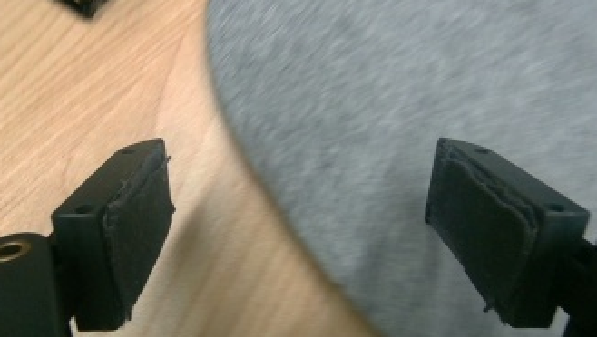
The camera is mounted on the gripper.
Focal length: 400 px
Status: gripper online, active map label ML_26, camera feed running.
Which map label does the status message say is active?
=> The active map label is ML_26.
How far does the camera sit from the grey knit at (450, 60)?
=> Approximately 13.7 centimetres.
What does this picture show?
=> A piece of grey cloth with a curved edge lies on a light wood-grain surface, seen between two black gripper jaws, with a small dark object at the top left corner.
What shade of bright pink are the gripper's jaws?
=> They aren't pink; they're black
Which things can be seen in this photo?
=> Grey fabric, wood-grain surface, two gripper jaws, dark object in the corner
